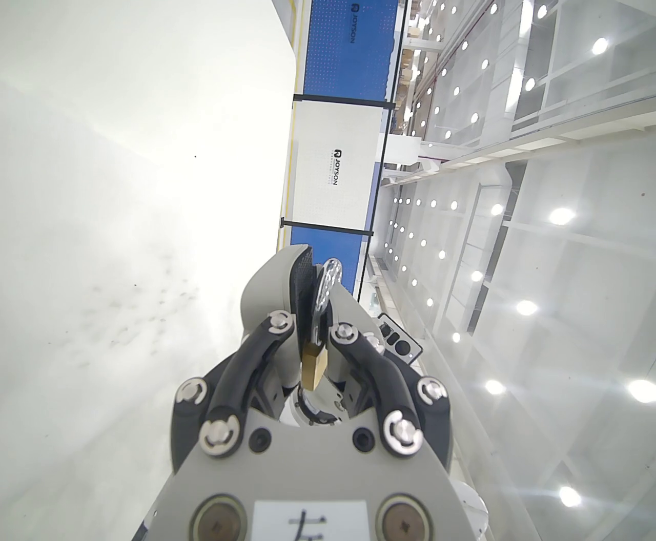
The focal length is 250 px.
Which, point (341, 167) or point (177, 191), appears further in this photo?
point (341, 167)

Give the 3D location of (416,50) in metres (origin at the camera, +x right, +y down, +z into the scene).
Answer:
(3.921, -8.864, 9.357)

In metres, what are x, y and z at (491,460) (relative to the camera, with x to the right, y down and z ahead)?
(4.914, 5.451, 6.518)

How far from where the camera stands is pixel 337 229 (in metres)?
2.97

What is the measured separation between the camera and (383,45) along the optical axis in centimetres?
223.3

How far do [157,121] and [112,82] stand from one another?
4.0cm

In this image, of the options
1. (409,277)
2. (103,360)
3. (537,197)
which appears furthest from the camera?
(409,277)

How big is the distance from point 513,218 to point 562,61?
13.020 feet

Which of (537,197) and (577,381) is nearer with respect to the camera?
(577,381)

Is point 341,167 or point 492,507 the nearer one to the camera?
point 341,167

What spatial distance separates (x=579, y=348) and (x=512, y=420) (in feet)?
8.99

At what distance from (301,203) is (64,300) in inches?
115.67

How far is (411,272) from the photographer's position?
36.105 feet

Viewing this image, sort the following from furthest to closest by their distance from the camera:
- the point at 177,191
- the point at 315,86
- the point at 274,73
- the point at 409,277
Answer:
1. the point at 409,277
2. the point at 315,86
3. the point at 274,73
4. the point at 177,191

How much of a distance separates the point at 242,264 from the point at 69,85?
11.76 inches

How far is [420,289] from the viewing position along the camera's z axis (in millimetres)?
10429

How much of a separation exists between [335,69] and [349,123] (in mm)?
511

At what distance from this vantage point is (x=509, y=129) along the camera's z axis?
6186 millimetres

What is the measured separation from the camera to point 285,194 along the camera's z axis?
2.95m

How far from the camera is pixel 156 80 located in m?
0.16

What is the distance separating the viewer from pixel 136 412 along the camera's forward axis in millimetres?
203

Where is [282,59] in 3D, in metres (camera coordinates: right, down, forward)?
(-0.061, -0.351, 0.393)

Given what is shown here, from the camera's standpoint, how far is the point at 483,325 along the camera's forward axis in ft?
25.54
